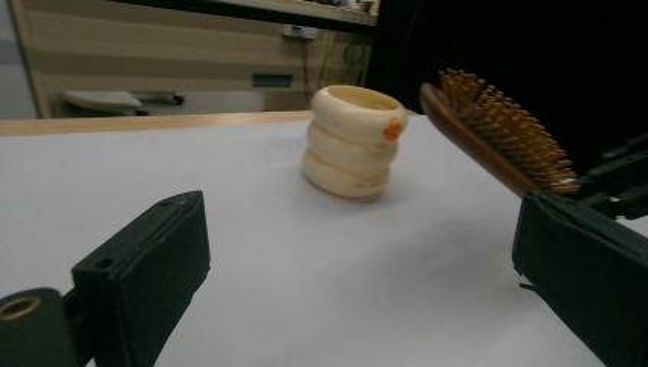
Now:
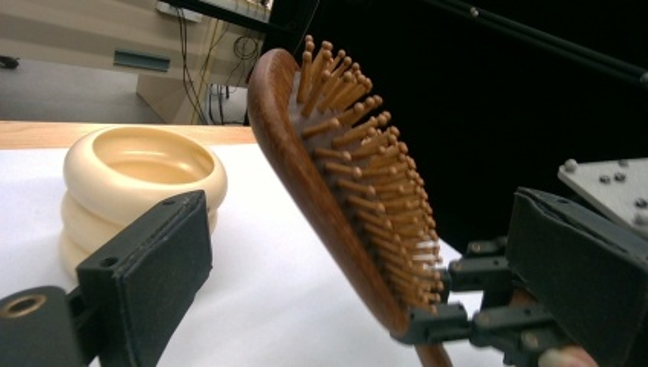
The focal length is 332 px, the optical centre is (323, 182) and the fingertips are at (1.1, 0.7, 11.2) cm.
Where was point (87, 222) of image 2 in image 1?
[326, 141]
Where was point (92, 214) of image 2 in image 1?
[330, 134]
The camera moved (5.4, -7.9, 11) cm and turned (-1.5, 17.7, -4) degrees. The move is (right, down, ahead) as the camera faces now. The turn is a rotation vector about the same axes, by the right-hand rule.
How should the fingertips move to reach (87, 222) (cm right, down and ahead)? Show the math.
In image 1: (326, 141)
Lens distortion: small
Without the rotation = (326, 141) rotated by (1.5, -17.7, 4) degrees = (224, 127)
Disparity in x = 224 - 87 = 137 px
Pixels from centre = 224 - 323 = -99 px
Depth = (focal length * move right - pixels from centre * move ahead) / disparity = (332 * 5.4 - (-99) * 11) / 137 = (1792.8 - (-1089)) / 137 = 2881.8 / 137 = 21.0 cm
Right of the camera: about -15.1 cm
Down from the camera: about 2.5 cm
Offset = (right, down, depth) - fingertips = (-15.1, 2.5, 21.0) - (1.1, 0.7, 11.2) = (-16.2, 1.8, 9.8) cm
Is that point where the fingertips would close? no
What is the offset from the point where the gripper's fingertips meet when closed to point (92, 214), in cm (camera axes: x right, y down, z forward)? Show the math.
In image 1: (330, 134)
Lens distortion: small
Without the rotation = (330, 134) rotated by (1.5, -17.7, 4) degrees = (228, 120)
Disparity in x = 228 - 92 = 136 px
Pixels from centre = 228 - 323 = -95 px
Depth = (focal length * move right - pixels from centre * move ahead) / disparity = (332 * 5.4 - (-95) * 11) / 136 = (1792.8 - (-1045)) / 136 = 2837.8 / 136 = 20.9 cm
Right of the camera = (x - centre x) * depth / focal length = (92 - 323) * 20.9 / 332 = -14.5 cm
Down from the camera = (y - centre y) * depth / focal length = (214 - 182) * 20.9 / 332 = 2.0 cm
Offset = (right, down, depth) - fingertips = (-14.5, 2.0, 20.9) - (1.1, 0.7, 11.2) = (-15.6, 1.3, 9.7) cm
Is that point where the fingertips would close? no
